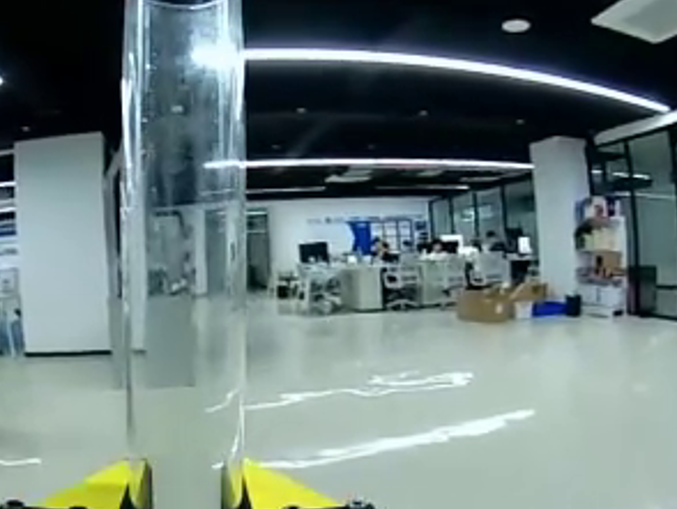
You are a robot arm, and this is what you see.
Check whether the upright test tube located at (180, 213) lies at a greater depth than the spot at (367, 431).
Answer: no
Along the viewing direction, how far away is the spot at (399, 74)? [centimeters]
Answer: 449.1 cm
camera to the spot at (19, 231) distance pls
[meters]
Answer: 4.132 m
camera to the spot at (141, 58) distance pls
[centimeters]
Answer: 8.2 cm
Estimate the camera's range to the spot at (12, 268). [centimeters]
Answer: 441.5 cm
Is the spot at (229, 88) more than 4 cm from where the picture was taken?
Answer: yes
